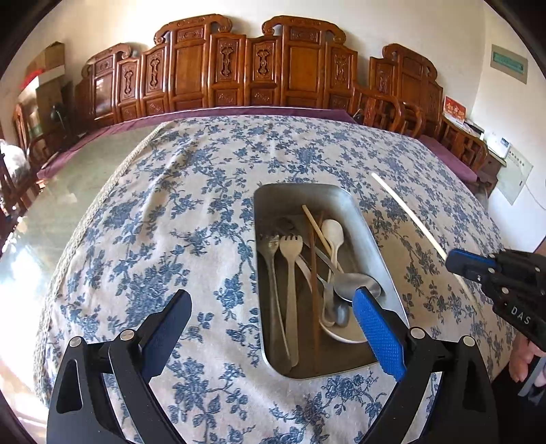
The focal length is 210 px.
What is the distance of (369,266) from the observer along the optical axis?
0.206 metres

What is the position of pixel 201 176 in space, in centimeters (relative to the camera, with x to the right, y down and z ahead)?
(-12.7, -10.1, 35.1)

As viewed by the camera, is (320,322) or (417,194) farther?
(417,194)

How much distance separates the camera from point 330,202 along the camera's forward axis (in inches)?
10.65

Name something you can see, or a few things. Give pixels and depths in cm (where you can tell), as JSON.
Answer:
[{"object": "metal tray", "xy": [370, 236], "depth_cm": 20.3}, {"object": "floral tablecloth", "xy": [171, 212], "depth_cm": 28.5}, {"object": "bare glass tabletop", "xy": [68, 191]}]

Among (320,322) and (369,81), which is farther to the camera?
(369,81)

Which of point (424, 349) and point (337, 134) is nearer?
point (424, 349)

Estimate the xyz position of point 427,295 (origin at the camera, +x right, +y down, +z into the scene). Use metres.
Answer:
(0.203, 0.082, 0.211)

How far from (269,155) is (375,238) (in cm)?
26.3

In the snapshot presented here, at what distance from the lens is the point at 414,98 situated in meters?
1.028

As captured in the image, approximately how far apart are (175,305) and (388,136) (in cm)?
78.4

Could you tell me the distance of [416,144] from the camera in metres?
0.617

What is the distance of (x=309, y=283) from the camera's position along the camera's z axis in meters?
0.199

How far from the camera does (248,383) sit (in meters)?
0.148

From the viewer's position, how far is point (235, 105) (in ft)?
3.611

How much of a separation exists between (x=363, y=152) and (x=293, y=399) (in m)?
0.525

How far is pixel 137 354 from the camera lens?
58 millimetres

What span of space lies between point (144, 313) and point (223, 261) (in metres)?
0.110
